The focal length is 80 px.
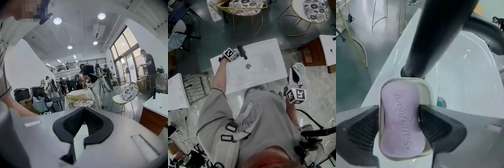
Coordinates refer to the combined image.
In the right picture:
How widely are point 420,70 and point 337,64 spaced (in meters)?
0.796

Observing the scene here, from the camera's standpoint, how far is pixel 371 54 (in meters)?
0.619

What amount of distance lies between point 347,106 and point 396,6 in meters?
1.914

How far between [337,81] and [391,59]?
64.8 centimetres

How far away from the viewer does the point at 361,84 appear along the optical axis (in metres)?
0.518

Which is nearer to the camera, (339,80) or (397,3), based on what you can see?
(339,80)

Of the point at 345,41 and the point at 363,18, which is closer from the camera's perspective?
the point at 345,41

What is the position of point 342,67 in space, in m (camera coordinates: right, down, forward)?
(-0.646, -0.112, 0.475)

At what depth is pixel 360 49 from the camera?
586 millimetres

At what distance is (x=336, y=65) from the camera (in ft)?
1.486

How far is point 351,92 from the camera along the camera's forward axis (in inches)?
18.49

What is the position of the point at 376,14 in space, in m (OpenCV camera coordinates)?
(-0.636, -1.110, 0.854)

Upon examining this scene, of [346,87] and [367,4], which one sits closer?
[346,87]

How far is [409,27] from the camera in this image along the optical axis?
20.2 cm

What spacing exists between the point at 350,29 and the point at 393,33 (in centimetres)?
56.4

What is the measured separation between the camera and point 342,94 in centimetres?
43.5

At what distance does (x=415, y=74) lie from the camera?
127 millimetres
